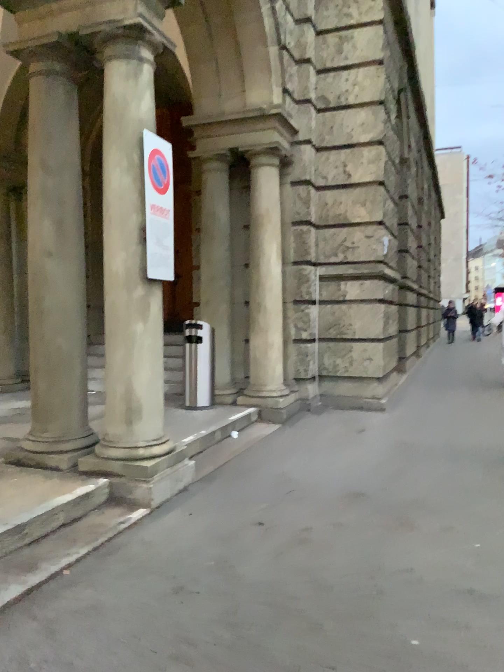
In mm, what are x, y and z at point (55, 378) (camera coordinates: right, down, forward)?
(-1461, 368, 4164)

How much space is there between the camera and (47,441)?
414 cm

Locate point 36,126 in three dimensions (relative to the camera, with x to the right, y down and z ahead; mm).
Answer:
(-1553, -1469, 4047)

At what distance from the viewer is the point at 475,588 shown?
2701mm

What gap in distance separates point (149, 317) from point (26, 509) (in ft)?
4.72

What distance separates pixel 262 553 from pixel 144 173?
257 centimetres

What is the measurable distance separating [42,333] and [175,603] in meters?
2.36

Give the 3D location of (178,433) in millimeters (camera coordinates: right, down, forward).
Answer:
(-562, 810, 4328)

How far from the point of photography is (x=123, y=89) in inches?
152

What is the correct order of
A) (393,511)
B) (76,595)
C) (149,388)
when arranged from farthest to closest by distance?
(149,388) > (393,511) > (76,595)

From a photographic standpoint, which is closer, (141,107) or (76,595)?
(76,595)

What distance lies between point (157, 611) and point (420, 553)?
1.46 metres

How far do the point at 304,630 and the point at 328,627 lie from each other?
10cm

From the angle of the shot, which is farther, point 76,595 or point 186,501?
point 186,501

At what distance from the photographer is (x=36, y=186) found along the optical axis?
407 cm

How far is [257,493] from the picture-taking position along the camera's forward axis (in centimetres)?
402

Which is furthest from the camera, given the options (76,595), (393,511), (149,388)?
(149,388)

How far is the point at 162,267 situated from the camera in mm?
3924

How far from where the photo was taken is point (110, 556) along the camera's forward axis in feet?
9.82

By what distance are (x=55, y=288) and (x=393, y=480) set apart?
2.93 meters

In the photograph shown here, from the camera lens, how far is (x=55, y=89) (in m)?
4.11

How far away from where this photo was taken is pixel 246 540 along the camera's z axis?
3229 millimetres
